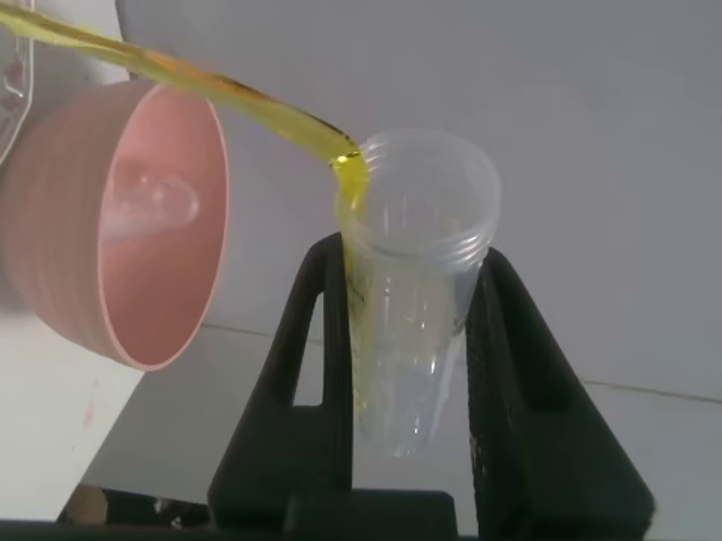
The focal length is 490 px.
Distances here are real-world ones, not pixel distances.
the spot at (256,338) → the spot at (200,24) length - 27.6 cm
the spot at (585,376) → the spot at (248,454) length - 45.4 cm
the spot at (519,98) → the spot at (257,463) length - 29.2 cm
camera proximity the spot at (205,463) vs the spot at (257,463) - the spot at (257,463)
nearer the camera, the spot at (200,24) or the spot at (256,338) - the spot at (200,24)
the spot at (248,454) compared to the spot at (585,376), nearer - the spot at (248,454)
